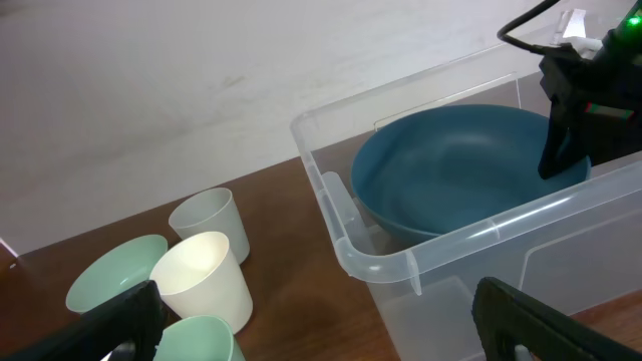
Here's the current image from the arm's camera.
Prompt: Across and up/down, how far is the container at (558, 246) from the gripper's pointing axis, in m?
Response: 0.133 m right; 0.040 m down

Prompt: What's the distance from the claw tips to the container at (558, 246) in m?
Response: 0.159 m

